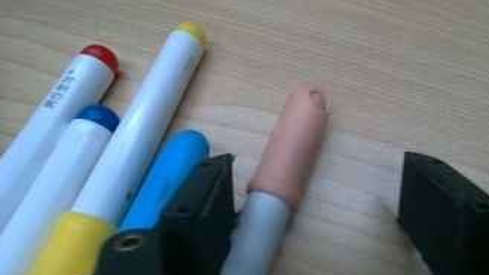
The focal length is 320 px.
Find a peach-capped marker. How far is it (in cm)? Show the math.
Location: (283, 171)
Edges: (245, 205), (286, 222)
Span in the image = √((286 − 245)² + (222 − 205)²) = 44 px
True span ≈ 1.4 cm
Depth = focal length × true span ÷ span in the image = 320 × 1.4 ÷ 44 = 10.2 cm
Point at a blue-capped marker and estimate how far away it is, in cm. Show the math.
Location: (63, 176)
Edges: (28, 192), (61, 212)
Span in the image = √((61 − 28)² + (212 − 192)²) = 39 px
True span ≈ 1.2 cm
Depth = focal length × true span ÷ span in the image = 320 × 1.2 ÷ 39 = 9.8 cm
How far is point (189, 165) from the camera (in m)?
0.103
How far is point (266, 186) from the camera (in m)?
0.101
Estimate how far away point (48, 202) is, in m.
0.097
